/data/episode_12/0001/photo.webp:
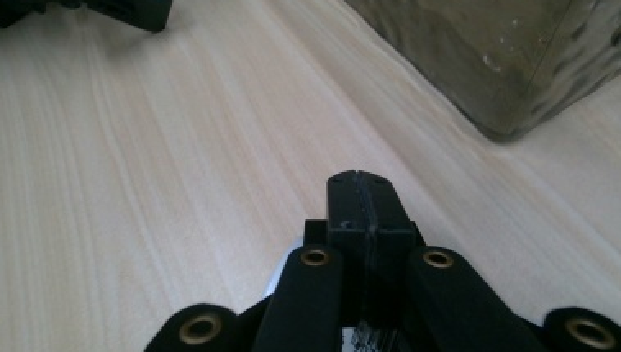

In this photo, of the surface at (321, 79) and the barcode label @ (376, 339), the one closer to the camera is the barcode label @ (376, 339).
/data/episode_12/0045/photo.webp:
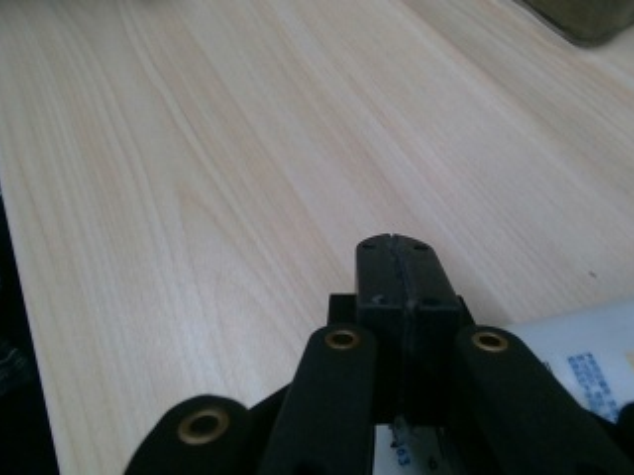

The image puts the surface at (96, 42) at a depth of 22.7 cm.
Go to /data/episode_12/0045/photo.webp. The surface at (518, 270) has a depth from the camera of 12.8 cm.
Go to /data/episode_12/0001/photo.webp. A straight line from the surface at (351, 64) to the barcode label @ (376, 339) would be 13.4 cm long.
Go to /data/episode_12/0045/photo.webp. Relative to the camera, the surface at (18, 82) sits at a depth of 22.7 cm.
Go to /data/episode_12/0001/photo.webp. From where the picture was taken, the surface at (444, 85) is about 14.9 cm away.
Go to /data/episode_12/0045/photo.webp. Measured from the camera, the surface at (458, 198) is 14.2 cm away.
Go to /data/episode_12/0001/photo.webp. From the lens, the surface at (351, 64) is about 17.6 cm away.
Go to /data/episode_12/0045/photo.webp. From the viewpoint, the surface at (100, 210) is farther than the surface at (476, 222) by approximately 4.0 cm.
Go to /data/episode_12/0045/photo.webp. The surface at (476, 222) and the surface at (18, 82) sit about 23.3 cm from each other.
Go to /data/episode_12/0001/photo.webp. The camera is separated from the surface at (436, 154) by 14.5 cm.
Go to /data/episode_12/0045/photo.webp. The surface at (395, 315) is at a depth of 7.5 cm.
